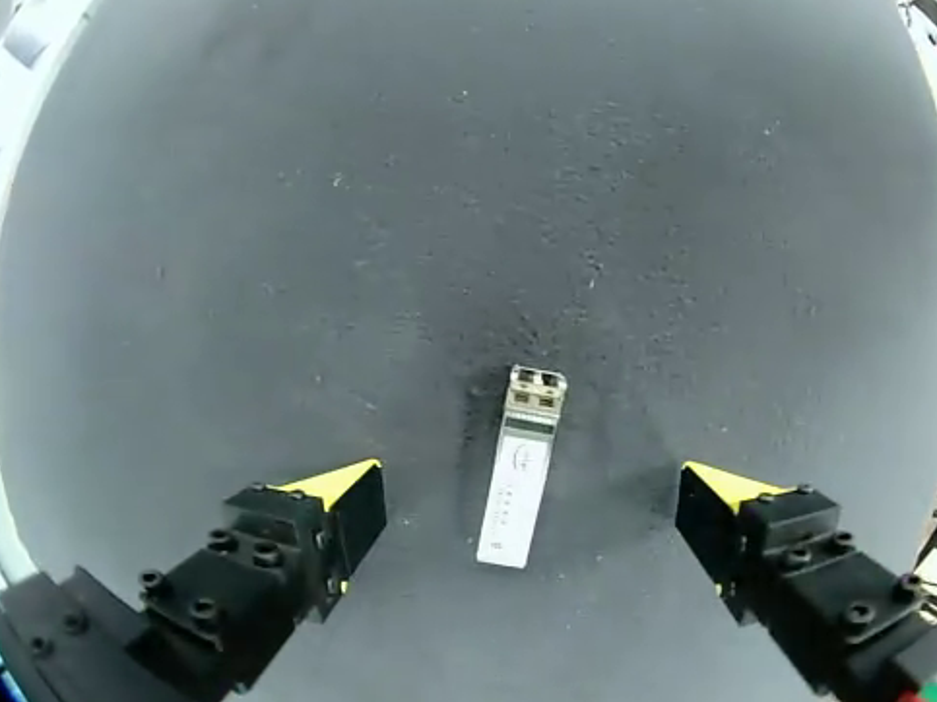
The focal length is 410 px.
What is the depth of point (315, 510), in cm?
7.0
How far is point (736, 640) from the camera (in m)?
0.102
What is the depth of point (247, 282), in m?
0.104
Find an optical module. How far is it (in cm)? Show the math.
Position in the image: (522, 466)
Edge pixels: (493, 463), (548, 474)
Size in the image = sqrt((548 - 493)^2 + (474 - 463)^2) = 56 px
Physical size: about 1.4 cm
Distance = focal length * physical size / size in the image = 410 * 1.4 / 56 = 10.2 cm
